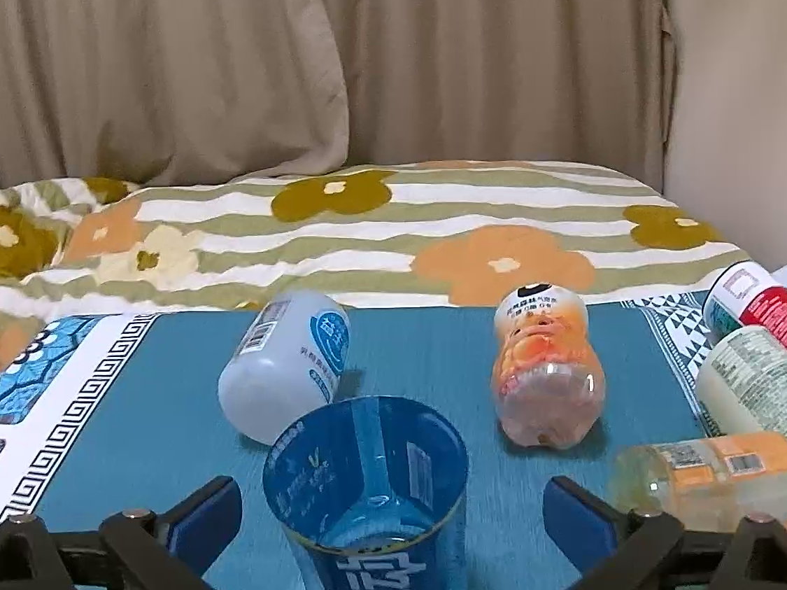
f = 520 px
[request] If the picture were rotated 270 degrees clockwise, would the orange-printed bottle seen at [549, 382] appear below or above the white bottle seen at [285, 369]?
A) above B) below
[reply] A
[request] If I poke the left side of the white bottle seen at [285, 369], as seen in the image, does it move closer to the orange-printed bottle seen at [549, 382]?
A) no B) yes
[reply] B
